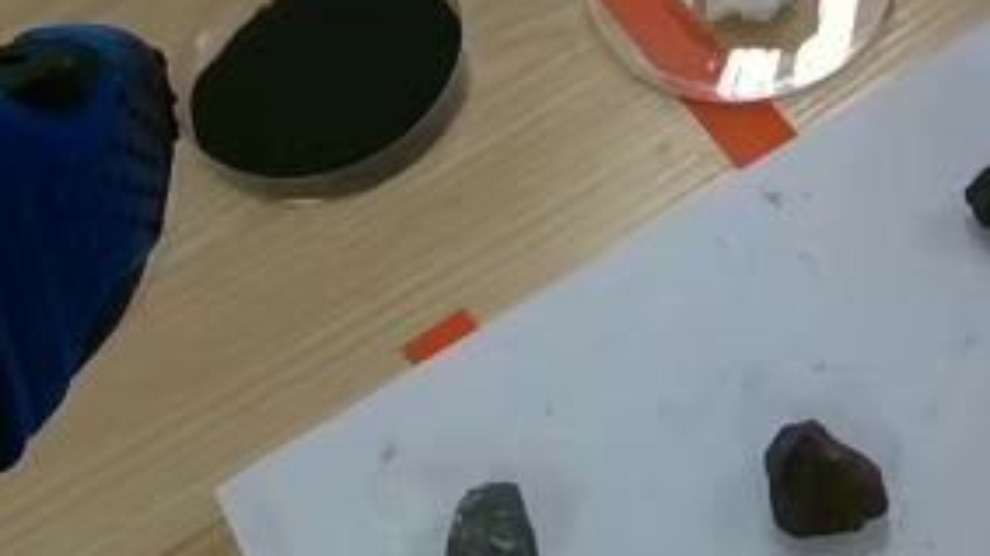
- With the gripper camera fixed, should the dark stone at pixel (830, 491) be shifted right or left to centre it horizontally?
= left
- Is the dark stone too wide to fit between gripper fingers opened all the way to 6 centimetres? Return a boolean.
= false
